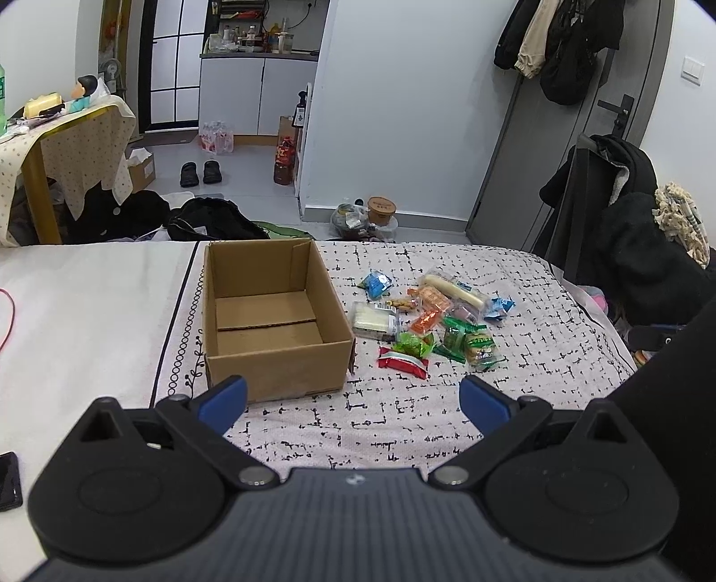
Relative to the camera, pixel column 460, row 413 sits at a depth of 15.8 inches.
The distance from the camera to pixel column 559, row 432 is 3.0 inches.
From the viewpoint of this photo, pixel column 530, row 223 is 52.1 inches away.
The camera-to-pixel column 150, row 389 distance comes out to 13.8 inches.
